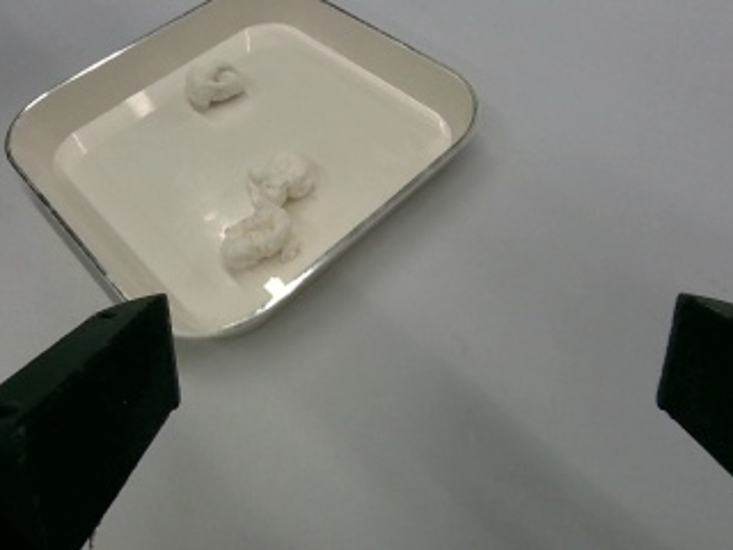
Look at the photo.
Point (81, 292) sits 18.1 centimeters from the camera.
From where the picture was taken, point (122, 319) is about 7.9 centimeters away.
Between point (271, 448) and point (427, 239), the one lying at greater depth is point (427, 239).
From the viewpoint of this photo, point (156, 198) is 19.8 centimeters away.
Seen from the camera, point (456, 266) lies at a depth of 17.6 centimeters.
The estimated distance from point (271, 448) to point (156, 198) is 11.1 centimeters.
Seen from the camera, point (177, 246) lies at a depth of 18.5 centimeters.
